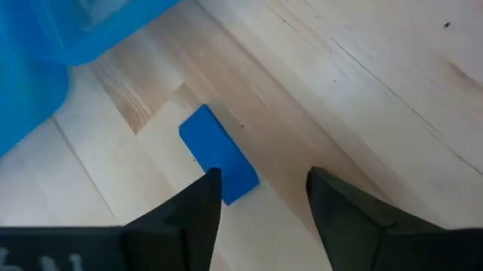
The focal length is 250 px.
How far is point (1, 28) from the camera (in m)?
0.13
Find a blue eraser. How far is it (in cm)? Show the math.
Location: (219, 154)
Edge pixels: (191, 115), (245, 194)
Size in pixels = sqrt((245 - 191)**2 + (194 - 115)**2) = 96 px
True size ~ 4.9 cm
Depth = focal length * true size / size in pixels = 250 * 4.9 / 96 = 12.8 cm
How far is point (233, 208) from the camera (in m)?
0.12
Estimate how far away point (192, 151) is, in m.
0.13
